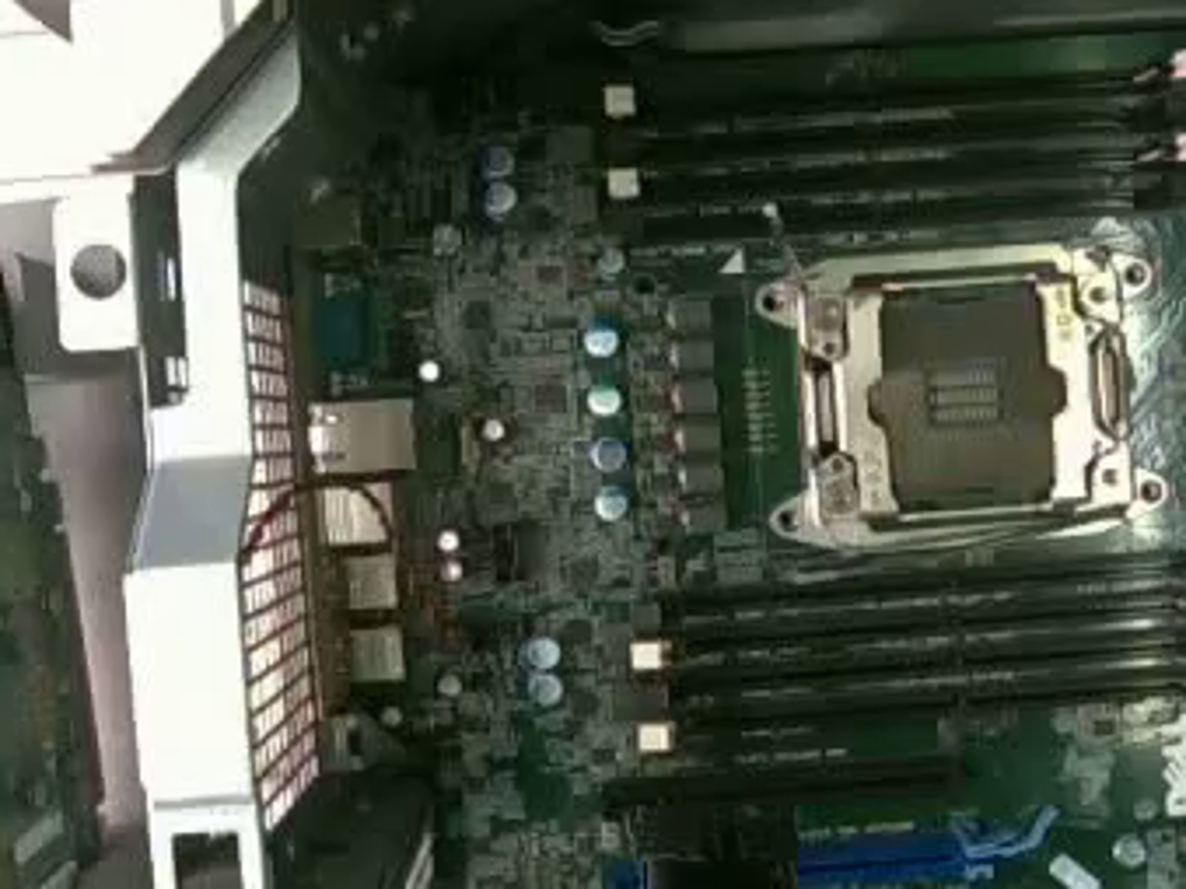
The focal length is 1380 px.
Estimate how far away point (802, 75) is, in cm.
35.4
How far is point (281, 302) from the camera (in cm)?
31.5
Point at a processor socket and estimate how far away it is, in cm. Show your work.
Pixel: (960, 369)
Opposite edges: (802, 406), (1127, 385)
Apparent size = sqrt((1127 - 802)^2 + (406 - 385)^2) = 326 px
True size ≈ 8.4 cm
Depth = focal length * true size / apparent size = 1380 * 8.4 / 326 = 35.6 cm
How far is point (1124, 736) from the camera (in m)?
0.36
